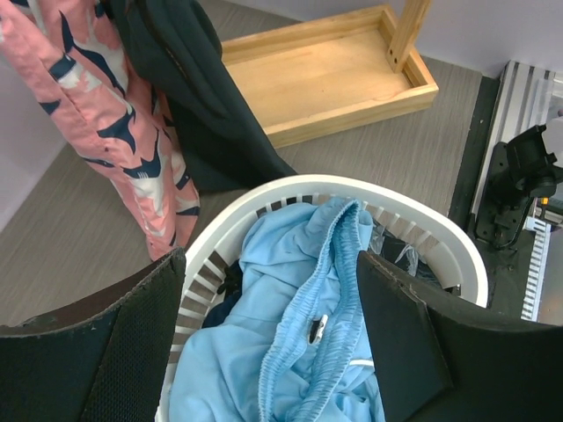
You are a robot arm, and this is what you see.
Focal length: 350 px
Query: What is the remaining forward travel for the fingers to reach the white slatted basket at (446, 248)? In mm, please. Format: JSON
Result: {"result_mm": 157}
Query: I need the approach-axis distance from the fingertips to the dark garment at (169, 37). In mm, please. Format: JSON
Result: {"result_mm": 220}
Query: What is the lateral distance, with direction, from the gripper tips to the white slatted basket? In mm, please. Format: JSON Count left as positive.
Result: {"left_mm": -209}
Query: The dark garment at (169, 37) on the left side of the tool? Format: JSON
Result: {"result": true}
